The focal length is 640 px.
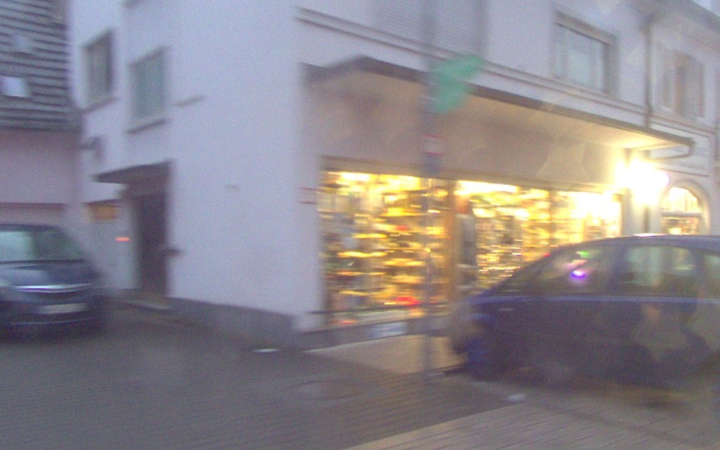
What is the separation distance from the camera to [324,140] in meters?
9.08

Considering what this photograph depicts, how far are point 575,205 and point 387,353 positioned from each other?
30.9 feet

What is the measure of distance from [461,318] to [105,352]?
451cm

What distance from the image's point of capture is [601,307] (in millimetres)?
6108

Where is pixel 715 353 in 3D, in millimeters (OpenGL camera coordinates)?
(3171, -1095, -5610)

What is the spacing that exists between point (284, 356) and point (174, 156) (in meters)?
4.98

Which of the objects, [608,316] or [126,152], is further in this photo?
[126,152]

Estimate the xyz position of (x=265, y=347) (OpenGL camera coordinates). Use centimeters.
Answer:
(-127, -159, -864)

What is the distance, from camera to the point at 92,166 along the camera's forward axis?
49.2ft

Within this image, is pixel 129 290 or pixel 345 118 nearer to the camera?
pixel 345 118

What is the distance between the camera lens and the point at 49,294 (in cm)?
885

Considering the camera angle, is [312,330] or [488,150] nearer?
[312,330]

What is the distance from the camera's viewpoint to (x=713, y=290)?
5518 millimetres

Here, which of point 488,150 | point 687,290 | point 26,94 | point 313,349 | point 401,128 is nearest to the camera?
point 687,290

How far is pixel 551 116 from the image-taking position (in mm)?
11275

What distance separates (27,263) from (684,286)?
8.16 metres

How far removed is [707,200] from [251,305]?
46.6ft

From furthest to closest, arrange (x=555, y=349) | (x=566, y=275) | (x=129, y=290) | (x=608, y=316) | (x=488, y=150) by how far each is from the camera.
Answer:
(x=129, y=290), (x=488, y=150), (x=566, y=275), (x=555, y=349), (x=608, y=316)

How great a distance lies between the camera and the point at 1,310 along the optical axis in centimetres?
875

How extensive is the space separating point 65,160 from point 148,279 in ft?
14.9

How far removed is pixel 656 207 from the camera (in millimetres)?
15532

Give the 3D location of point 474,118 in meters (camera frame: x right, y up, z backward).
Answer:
(2.00, 1.76, -11.18)

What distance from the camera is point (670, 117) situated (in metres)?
16.0
